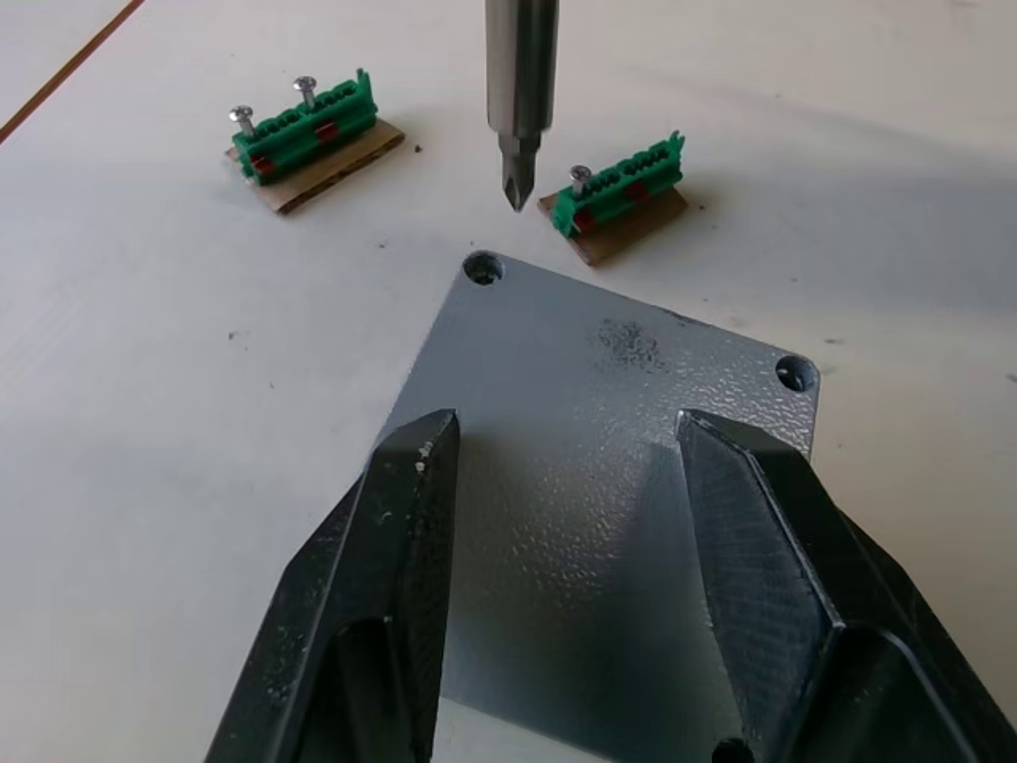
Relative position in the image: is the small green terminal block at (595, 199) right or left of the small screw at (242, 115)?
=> right
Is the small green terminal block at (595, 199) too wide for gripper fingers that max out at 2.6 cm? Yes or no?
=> no
